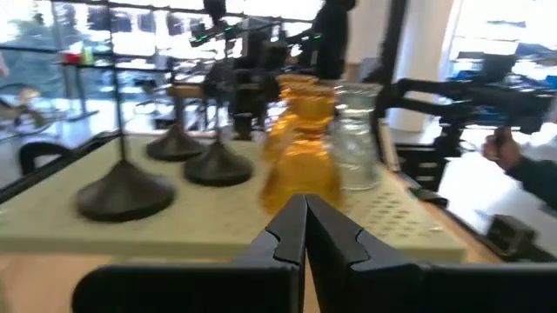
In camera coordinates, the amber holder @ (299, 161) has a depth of 0.2 metres.
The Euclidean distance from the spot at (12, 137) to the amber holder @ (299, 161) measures 4.1 metres.
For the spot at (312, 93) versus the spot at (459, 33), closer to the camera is the spot at (312, 93).
